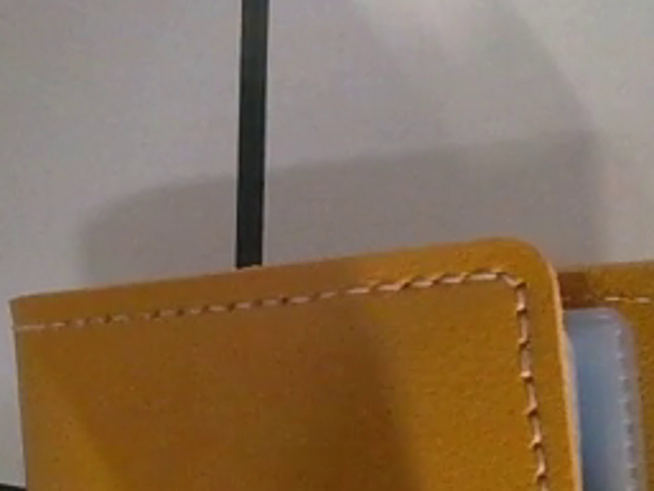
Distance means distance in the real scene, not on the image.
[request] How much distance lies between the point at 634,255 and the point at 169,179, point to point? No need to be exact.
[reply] approximately 2 in
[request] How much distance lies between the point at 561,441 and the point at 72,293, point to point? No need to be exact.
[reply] approximately 2 in
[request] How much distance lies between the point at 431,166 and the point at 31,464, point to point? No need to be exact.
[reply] approximately 2 in
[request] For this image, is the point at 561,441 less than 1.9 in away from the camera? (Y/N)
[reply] N
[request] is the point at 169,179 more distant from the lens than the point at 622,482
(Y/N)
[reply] Y
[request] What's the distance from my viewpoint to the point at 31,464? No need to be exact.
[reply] approximately 5 in
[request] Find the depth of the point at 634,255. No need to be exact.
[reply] approximately 4 in
